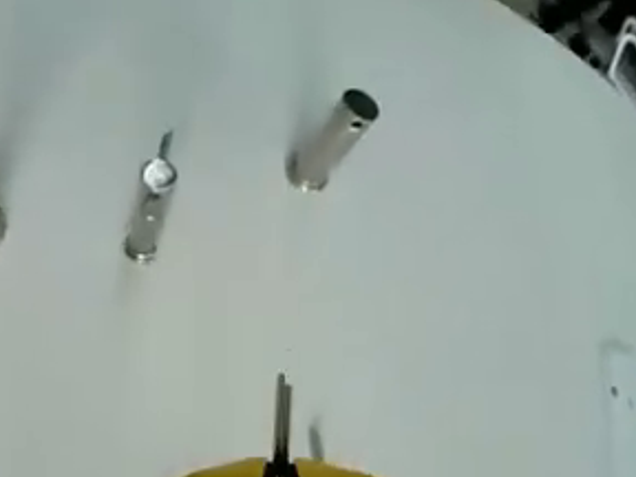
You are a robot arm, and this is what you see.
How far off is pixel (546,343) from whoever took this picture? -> 30.2 centimetres
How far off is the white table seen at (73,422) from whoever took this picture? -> 16.1 centimetres
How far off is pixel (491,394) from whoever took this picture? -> 26.1 centimetres
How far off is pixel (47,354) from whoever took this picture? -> 16.8 centimetres
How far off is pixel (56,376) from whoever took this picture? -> 16.6 centimetres
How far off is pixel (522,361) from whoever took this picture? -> 28.4 centimetres
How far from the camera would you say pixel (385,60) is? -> 35.1 centimetres
